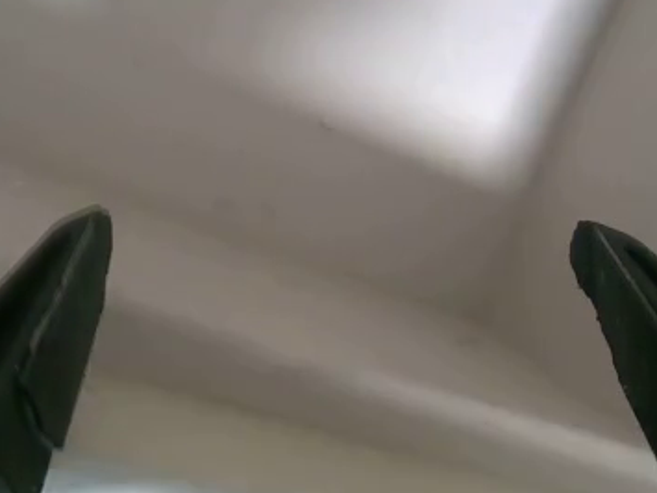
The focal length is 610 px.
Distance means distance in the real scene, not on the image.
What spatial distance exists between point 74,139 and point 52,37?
0.04 meters

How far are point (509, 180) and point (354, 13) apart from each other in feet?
0.35

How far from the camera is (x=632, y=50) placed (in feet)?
0.81

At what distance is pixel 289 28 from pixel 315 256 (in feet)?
0.33

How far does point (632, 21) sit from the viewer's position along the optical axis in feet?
0.83

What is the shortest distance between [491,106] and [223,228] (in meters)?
0.14

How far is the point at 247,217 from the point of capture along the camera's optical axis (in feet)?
0.89

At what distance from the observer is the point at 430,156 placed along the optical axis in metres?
0.28

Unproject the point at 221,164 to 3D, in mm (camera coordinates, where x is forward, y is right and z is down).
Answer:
(265, -48, -36)

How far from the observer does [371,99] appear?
273 mm

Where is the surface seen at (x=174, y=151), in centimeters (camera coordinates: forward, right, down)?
(26.0, -6.7, -4.1)

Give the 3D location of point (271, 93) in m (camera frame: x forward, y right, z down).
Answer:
(0.263, -0.025, -0.066)

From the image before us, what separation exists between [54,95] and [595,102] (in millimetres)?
225

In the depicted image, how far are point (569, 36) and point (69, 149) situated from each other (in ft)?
0.74

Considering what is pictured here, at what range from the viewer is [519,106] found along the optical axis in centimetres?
28.4

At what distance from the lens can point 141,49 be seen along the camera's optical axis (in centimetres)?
24.8

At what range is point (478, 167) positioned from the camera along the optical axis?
0.29 m

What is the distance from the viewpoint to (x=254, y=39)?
0.843 ft
